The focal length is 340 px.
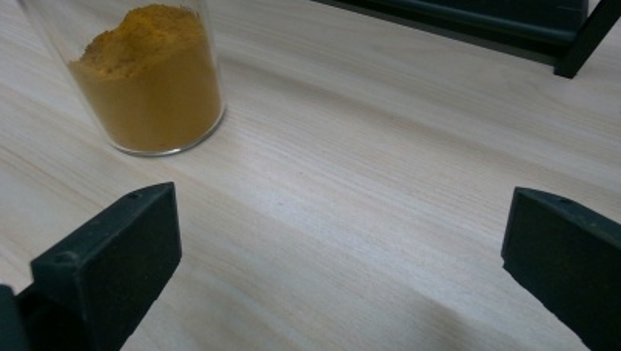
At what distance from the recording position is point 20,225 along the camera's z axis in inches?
7.31

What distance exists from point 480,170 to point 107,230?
0.213m

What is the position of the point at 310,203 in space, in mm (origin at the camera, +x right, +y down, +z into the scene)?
(0, 17, 199)

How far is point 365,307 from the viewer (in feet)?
0.529

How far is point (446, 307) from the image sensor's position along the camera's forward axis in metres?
0.162

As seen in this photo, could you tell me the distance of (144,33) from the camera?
0.530 feet

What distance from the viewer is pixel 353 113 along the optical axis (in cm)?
25.0

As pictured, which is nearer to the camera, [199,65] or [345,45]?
[199,65]

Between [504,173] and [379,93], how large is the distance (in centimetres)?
10.7

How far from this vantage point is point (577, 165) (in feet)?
0.720

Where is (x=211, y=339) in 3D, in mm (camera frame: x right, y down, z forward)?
(-44, 74, 151)

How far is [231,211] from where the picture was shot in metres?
0.195

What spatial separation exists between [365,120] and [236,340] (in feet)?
0.543

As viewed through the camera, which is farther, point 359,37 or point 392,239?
point 359,37

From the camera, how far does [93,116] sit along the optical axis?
0.209m

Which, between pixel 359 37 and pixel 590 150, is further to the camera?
pixel 359 37

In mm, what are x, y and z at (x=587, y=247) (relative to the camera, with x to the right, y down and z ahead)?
(59, 15, 72)

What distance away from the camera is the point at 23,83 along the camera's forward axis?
26.4 centimetres

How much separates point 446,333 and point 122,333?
139 mm

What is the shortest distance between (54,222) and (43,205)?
16 millimetres

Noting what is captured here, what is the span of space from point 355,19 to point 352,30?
0.076 ft
